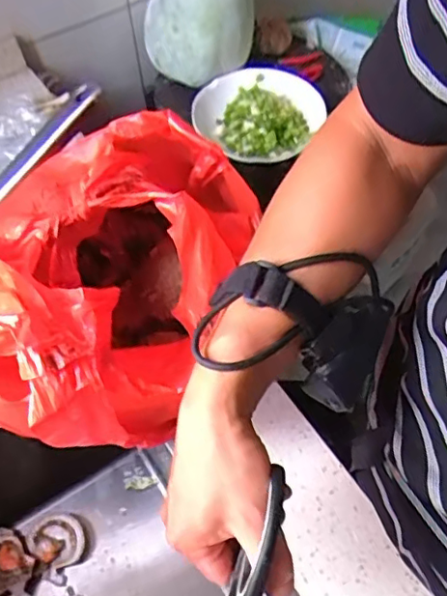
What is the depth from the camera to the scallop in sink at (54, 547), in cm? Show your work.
Edges: (77, 516), (29, 590)
True span across the line of sight ≈ 11.0 cm
Span in the image = sqrt((77 - 29)^2 + (590 - 516)^2) = 88 px
Focal length ≈ 580 px
Distance = focal length * true span / span in the image = 580 * 11.0 / 88 = 72.5 cm
